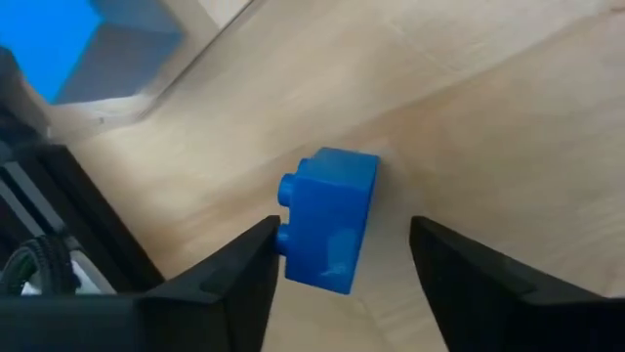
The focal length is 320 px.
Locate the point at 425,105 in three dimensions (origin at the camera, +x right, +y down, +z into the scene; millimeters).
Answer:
(33, -22, 93)

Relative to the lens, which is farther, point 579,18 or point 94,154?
point 94,154

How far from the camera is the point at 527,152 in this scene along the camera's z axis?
0.296 ft

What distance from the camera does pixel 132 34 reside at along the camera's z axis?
0.282 feet

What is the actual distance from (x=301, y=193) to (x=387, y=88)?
0.139 feet

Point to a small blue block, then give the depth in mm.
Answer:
(332,230), 81 mm

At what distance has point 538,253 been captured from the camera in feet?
0.323

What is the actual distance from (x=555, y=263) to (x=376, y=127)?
0.071 metres

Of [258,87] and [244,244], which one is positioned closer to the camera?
[244,244]

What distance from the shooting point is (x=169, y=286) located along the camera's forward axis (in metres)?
0.062

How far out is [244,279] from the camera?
7.0 centimetres

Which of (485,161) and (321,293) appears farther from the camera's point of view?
(321,293)

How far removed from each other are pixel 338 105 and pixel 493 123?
46 mm

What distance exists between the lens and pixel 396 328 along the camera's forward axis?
12.1cm

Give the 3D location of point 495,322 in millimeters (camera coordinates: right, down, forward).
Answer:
(36, 29, 63)

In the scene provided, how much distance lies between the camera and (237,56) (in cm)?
10.4

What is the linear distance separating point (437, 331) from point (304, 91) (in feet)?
0.326

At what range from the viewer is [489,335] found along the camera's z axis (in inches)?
2.56
